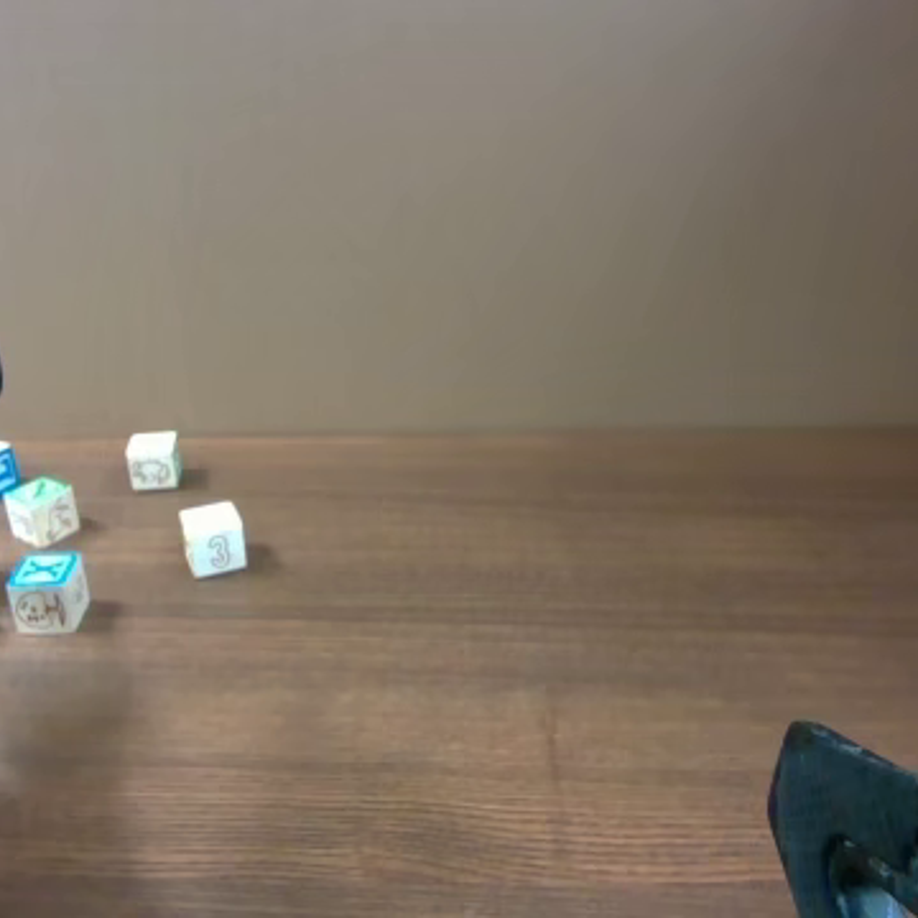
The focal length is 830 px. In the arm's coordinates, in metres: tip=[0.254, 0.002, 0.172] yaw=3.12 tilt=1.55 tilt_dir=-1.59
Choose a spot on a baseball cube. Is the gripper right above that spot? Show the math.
Baseball cube: at (44, 582)
Going straight down, the gripper lands: below the picture
Error right in the picture ≈ -0.169 m
Error up in the picture ≈ 0.269 m
Picture right, in the arm's axes = (cos(yaw), sin(yaw)) = (cos(3.12), sin(3.12)) = (-1.000, 0.022)
Picture up, in the arm's axes = (-sin(yaw), cos(yaw)) = (-0.022, -1.000)
Move = error right × picture right + error up × picture up = -0.169 × (-1.000, 0.022) + 0.269 × (-0.022, -1.000) = (0.163, -0.273) m
Target = tip + move = (0.254, 0.002) + (0.163, -0.273) = (0.417, -0.271) m
Length of the move = √(0.163² + (-0.273)²) = 0.318 m
Lined up (within 0.02 m)? 0.318 ≥ 0.02, so no
